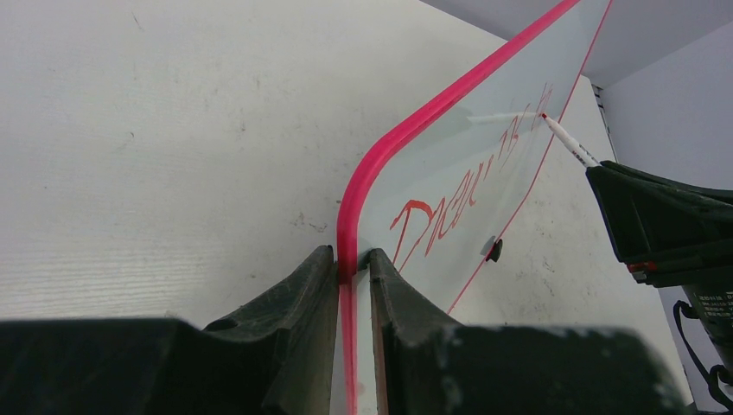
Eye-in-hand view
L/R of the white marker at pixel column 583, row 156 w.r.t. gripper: right
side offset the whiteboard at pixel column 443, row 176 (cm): 4.3 right
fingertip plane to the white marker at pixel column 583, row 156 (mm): 161
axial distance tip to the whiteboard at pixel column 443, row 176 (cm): 4.6
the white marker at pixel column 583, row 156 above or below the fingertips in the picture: above
